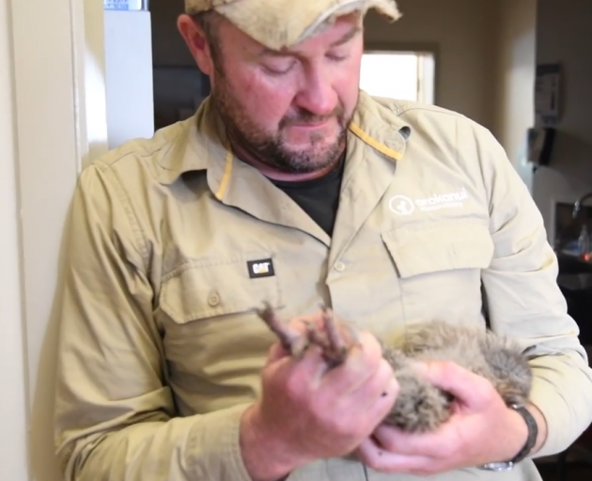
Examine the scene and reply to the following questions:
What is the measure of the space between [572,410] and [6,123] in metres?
0.97

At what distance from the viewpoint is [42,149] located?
1043 millimetres

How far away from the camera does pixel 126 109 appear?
152 centimetres

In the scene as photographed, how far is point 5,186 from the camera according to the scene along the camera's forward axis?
1038mm

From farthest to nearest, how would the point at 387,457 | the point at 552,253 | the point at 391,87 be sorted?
the point at 391,87
the point at 552,253
the point at 387,457

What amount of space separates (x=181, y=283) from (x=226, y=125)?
0.27 meters

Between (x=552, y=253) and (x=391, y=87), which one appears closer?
(x=552, y=253)

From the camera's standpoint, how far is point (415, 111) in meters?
1.22

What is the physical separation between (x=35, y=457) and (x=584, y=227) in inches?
107

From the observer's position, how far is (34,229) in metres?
1.05

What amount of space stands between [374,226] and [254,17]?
0.36 m

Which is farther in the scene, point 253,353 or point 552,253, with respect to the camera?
point 552,253

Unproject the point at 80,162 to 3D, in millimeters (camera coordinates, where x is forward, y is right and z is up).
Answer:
(1070, -330, 119)

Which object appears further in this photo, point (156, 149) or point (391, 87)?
point (391, 87)

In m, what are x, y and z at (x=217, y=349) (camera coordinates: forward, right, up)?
(1.02, -0.11, -0.16)

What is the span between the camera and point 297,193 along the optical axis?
112 centimetres

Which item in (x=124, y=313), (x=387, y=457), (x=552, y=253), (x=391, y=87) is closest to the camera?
(x=387, y=457)

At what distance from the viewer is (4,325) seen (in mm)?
1060

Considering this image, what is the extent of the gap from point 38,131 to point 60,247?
18cm

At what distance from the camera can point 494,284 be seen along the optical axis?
3.75 ft

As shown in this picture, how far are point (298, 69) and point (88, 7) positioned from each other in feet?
1.24

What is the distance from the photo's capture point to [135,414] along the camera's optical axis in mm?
1017

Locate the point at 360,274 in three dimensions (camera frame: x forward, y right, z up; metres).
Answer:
(1.05, 0.10, -0.05)
